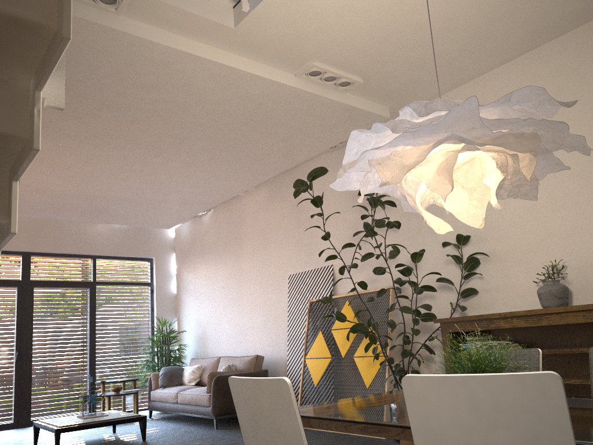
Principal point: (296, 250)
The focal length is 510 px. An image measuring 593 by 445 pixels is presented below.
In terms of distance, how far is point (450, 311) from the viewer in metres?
5.28

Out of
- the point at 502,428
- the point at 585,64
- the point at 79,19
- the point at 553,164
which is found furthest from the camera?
the point at 585,64

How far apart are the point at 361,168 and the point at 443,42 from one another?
2.87 m

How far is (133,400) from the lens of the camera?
876 cm

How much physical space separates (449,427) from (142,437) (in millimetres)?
5648

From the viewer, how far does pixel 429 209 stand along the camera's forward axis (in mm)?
5555

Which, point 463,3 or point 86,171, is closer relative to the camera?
point 463,3

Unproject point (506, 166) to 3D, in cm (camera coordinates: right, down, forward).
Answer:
(94, -38, 229)

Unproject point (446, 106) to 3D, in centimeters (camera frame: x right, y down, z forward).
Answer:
(54, -52, 185)

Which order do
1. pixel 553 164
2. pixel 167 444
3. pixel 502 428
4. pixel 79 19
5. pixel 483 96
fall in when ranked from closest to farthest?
1. pixel 502 428
2. pixel 553 164
3. pixel 79 19
4. pixel 483 96
5. pixel 167 444

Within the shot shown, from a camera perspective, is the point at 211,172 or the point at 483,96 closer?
the point at 483,96

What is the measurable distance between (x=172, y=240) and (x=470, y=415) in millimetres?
9624

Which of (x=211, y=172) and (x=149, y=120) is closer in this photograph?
(x=149, y=120)

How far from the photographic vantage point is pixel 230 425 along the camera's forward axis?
22.9ft

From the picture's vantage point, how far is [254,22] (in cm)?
405

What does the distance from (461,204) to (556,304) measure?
260 centimetres

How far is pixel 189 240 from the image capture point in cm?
1001

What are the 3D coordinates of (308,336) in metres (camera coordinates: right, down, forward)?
(0.16, 1.14, 6.76)

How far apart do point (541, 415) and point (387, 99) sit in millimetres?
4720

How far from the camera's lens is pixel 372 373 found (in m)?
5.70

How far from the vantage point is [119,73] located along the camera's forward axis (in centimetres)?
442

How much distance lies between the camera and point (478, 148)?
79.1 inches

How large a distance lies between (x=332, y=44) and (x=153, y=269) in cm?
692
